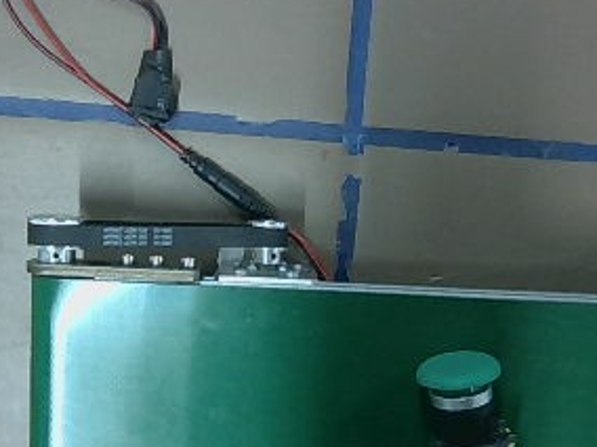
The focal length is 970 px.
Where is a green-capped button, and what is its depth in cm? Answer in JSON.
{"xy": [463, 372], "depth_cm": 46.1}
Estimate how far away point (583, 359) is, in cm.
46.2
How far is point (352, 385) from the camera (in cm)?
46.2
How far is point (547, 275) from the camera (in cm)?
53.2
